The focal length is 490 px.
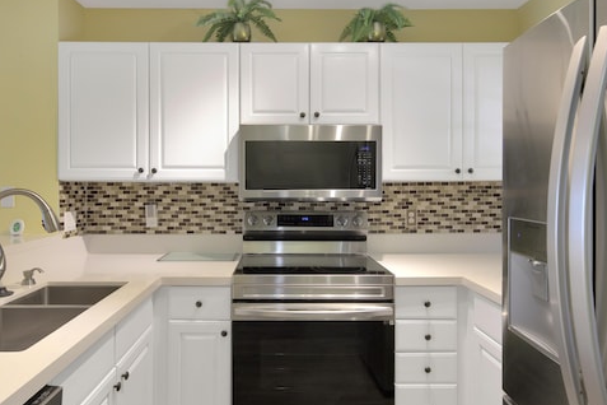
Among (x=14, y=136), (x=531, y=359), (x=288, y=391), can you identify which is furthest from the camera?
(x=14, y=136)

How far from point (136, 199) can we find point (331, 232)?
1149mm

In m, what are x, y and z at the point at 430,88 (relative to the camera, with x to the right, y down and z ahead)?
(0.67, -0.60, 2.64)

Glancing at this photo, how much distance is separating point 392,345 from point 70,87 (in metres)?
2.06

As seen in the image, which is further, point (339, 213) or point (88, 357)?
point (339, 213)

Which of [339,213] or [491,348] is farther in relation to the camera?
[339,213]

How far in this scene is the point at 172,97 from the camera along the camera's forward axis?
8.43 feet

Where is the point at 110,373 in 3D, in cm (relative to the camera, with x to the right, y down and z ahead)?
(-61, 54, 151)

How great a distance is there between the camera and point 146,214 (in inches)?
112

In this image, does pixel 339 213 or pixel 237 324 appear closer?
pixel 237 324

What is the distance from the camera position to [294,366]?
2152 millimetres

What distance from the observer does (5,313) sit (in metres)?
1.55

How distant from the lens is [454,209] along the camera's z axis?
2961mm

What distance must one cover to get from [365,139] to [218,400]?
143 cm

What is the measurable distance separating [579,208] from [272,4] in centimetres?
244

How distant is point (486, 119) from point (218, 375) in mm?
1877

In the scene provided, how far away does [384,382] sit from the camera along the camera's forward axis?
220 centimetres

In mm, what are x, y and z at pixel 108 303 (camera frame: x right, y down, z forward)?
(-639, 332, 1582)

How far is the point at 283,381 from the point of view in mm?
2156

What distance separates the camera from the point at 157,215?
2847mm

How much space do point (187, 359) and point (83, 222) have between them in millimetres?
1147

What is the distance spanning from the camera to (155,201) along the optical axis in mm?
2853

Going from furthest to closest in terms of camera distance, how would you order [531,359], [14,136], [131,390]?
[14,136], [131,390], [531,359]
